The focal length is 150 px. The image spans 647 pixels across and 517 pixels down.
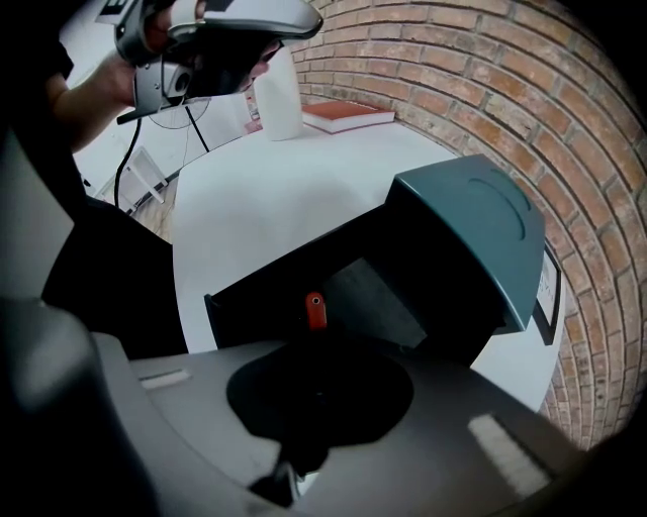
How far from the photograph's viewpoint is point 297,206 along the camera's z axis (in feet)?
0.609

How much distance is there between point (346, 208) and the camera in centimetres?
18.2

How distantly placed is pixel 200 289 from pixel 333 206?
7.16 inches

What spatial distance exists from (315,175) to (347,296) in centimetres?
18.3

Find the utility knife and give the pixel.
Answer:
(315,309)

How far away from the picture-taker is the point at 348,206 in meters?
0.184

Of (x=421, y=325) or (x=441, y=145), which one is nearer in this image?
(x=421, y=325)

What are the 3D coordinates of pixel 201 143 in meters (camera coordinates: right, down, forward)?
(-1.836, -1.655, 1.548)

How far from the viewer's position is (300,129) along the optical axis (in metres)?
0.287

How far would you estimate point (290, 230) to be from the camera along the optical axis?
0.168 metres

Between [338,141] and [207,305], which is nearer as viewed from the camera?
[207,305]

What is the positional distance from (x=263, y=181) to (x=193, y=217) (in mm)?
123

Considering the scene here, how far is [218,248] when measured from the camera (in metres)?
0.160

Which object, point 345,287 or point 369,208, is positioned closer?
point 345,287

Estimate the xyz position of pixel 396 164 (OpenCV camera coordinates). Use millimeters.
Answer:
(124, -167, 236)

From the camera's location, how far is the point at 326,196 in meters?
0.193

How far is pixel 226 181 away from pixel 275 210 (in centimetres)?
13.7

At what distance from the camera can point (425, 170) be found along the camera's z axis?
4.58 inches
